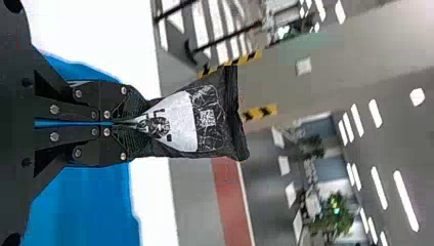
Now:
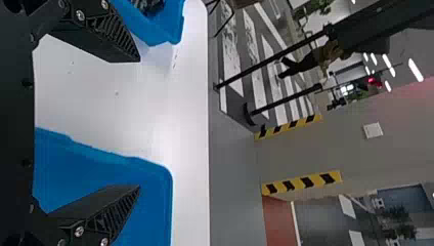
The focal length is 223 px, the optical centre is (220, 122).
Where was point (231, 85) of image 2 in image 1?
[171, 19]
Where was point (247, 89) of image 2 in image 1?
[187, 24]
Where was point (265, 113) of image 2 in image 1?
[207, 51]
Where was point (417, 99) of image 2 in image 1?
[340, 38]
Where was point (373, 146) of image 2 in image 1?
[302, 80]
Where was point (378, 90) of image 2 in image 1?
[308, 32]
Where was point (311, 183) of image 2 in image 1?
[251, 116]
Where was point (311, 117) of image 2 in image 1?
[252, 54]
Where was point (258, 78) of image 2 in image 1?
[199, 12]
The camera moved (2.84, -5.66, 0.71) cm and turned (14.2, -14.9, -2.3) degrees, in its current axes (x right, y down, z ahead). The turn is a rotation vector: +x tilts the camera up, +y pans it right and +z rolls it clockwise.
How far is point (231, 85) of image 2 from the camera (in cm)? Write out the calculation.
Same point in image 1: (171, 19)
Lens distortion: small
Corrected for the turn = (171, 19) rotated by (-14.2, 14.9, 2.3) degrees = (234, 81)
Disparity in y = 81 − 85 = -4 px, too small to triangulate
Depth by eye ≈ 266.6 cm
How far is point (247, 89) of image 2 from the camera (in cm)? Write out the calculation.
Same point in image 1: (187, 24)
Lens distortion: small
Corrected for the turn = (187, 24) rotated by (-14.2, 14.9, 2.3) degrees = (248, 85)
Disparity in y = 85 − 89 = -4 px, too small to triangulate
Depth by eye ≈ 303.2 cm
